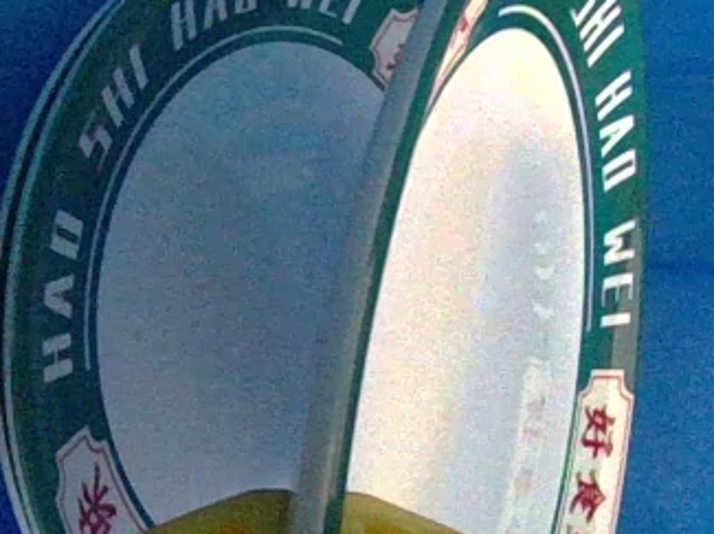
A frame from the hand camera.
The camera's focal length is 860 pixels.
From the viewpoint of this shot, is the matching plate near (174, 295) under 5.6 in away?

nope

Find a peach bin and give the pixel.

I don't see a peach bin.

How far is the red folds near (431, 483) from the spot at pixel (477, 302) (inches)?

This photo doesn't show any red folds.

